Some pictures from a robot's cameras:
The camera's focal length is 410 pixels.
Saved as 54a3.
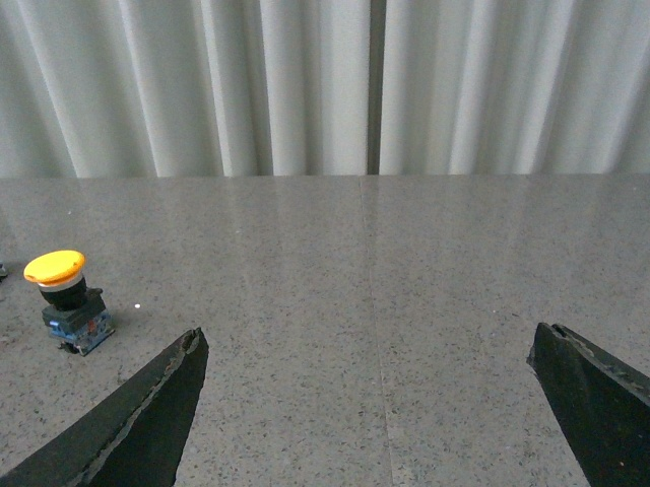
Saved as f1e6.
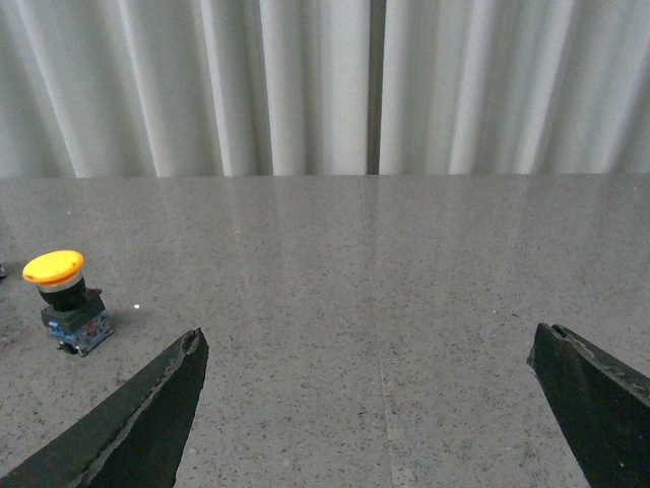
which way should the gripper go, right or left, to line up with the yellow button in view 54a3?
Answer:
Left.
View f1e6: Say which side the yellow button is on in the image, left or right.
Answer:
Left.
